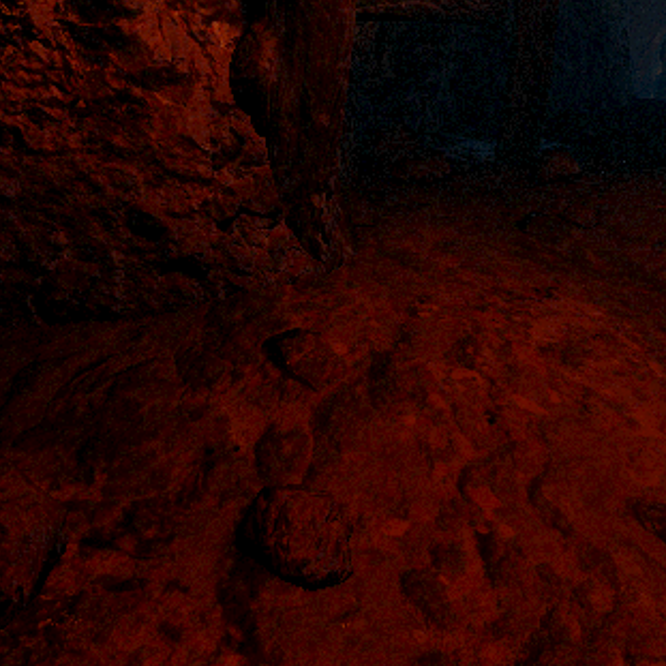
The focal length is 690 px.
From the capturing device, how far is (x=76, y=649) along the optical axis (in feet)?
3.12

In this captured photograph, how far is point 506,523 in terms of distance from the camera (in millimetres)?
1297

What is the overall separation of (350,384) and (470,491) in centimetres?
34

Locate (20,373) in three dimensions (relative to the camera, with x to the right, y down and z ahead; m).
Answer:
(-0.73, 0.09, 1.57)

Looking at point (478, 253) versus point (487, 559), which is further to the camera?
point (478, 253)

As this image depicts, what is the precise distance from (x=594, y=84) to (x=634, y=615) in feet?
21.2

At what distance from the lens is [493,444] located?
57.5 inches

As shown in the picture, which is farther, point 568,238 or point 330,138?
point 568,238

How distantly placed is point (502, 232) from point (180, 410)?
66.5 inches

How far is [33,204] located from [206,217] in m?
0.45

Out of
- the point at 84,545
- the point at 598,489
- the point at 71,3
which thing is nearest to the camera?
the point at 84,545

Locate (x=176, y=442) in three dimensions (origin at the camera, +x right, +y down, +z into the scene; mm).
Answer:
(-317, 206, 1406)

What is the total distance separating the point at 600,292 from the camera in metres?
2.46

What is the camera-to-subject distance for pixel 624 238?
2893 millimetres

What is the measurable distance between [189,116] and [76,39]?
0.34 metres

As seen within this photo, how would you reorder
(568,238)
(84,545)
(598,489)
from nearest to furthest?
1. (84,545)
2. (598,489)
3. (568,238)

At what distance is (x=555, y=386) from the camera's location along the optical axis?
5.51 feet

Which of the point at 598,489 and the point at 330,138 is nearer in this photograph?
the point at 598,489

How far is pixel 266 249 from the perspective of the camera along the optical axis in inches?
75.7

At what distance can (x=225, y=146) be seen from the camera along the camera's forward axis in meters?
1.79

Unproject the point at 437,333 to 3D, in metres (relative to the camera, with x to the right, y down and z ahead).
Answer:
(0.25, -0.02, 1.77)

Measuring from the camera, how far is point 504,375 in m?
1.68

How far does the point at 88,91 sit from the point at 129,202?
1.01ft
